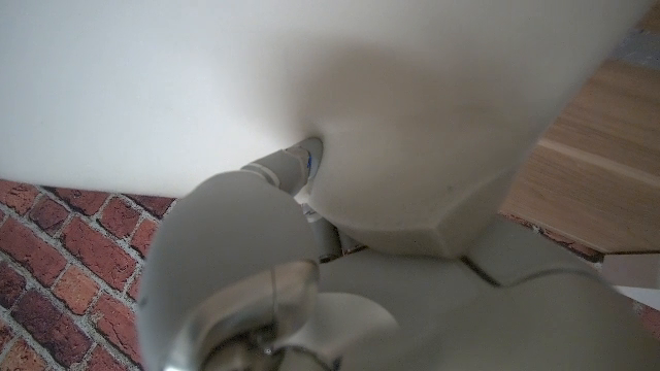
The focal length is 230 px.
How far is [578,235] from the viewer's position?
338mm

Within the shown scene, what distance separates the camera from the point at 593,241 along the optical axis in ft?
1.09

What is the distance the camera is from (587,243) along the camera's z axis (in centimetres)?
34.3

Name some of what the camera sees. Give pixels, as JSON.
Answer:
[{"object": "foam", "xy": [206, 71]}]

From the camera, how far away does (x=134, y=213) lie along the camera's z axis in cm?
45.2

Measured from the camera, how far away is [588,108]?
0.593ft

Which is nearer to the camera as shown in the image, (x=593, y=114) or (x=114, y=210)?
(x=593, y=114)

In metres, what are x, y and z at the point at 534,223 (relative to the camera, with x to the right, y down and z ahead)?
(0.332, 0.046, 0.363)

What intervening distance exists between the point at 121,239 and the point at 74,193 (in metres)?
0.16

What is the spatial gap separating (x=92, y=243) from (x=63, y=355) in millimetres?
177

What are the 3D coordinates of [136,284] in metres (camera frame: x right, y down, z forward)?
(-0.343, 0.156, 0.418)

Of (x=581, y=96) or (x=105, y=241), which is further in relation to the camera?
(x=105, y=241)

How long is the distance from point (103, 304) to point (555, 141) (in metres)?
0.69

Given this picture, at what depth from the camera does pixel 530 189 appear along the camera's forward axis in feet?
0.97

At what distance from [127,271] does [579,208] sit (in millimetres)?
706

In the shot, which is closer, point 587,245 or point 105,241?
point 587,245

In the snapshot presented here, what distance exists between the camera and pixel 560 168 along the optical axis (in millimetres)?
246

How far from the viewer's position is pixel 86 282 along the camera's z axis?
0.43 m
